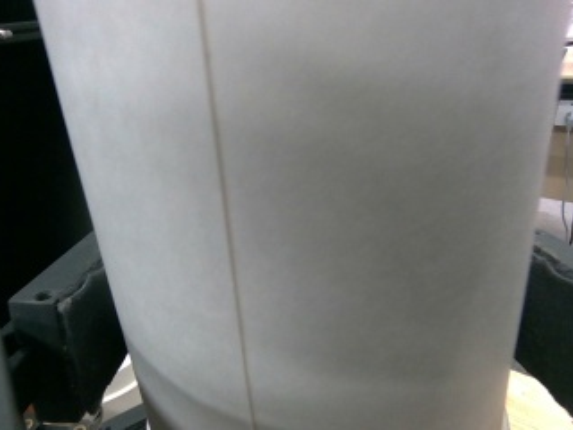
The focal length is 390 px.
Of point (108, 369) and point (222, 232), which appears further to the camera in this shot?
point (108, 369)

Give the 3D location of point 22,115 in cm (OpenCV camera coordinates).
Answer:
(-60.3, -22.7, 87.1)

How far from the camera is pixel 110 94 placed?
4.6 cm

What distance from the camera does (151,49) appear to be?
0.137 ft

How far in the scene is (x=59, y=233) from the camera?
1007mm

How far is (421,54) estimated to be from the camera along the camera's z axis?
40 mm

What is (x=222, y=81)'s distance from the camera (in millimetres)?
41

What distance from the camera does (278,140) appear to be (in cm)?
4.3

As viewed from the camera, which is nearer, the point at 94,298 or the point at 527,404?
the point at 94,298

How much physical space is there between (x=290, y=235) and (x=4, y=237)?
1.082 meters

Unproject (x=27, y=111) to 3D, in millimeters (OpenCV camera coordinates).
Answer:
(-595, -237, 879)

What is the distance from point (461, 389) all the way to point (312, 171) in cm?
4.3

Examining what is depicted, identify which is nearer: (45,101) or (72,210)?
(45,101)

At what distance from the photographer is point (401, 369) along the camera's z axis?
5.6 centimetres

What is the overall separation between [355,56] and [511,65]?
0.69 inches

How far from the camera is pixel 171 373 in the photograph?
0.063 meters

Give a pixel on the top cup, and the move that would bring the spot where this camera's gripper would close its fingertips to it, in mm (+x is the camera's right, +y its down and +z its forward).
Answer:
[305,206], offset (-5, -7, -67)
